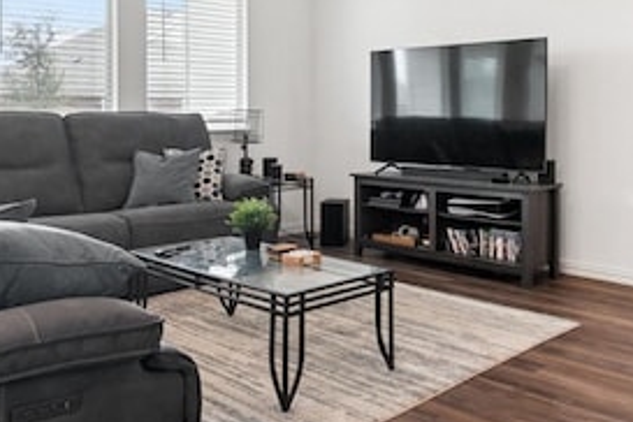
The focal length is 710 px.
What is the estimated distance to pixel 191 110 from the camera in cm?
552

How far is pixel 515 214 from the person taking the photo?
177 inches

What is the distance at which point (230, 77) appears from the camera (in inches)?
227

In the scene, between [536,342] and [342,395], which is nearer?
[342,395]

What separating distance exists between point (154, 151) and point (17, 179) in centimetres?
90

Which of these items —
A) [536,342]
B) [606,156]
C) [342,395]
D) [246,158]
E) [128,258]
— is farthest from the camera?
[246,158]

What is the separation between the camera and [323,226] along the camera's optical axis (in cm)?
571

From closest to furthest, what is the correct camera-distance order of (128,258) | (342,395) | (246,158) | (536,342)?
(128,258), (342,395), (536,342), (246,158)

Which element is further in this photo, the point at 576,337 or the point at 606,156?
the point at 606,156

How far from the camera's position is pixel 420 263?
508 centimetres

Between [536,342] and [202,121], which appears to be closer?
[536,342]

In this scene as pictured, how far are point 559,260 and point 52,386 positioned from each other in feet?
12.6

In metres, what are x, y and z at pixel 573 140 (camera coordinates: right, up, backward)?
(1.72, 0.48, -4.58)

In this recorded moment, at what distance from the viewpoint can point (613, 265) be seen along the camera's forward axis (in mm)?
4487

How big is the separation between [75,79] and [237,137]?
4.57ft

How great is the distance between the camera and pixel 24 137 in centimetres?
433

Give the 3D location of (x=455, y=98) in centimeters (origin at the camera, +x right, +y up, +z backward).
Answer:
(97, 79, -480)

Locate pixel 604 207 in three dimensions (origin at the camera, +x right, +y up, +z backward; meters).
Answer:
(1.86, 0.03, -4.48)

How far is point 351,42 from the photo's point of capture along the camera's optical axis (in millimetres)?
5931

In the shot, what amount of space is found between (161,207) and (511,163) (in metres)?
2.24

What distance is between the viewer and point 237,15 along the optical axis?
576cm

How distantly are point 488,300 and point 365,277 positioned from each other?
1459 mm

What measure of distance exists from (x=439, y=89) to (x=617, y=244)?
1.56 meters
